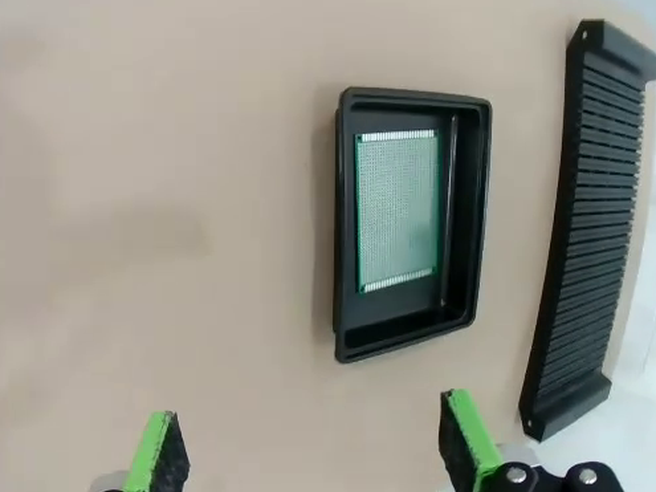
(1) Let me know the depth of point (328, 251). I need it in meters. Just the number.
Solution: 0.336
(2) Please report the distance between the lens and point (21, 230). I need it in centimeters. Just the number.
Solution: 22.8
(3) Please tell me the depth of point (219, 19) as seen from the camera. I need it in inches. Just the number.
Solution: 10.2
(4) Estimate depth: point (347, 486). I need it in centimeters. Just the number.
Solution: 40.8
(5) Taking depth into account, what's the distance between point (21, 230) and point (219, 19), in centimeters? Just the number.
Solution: 16.6
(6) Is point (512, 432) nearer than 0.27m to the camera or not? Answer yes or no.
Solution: no
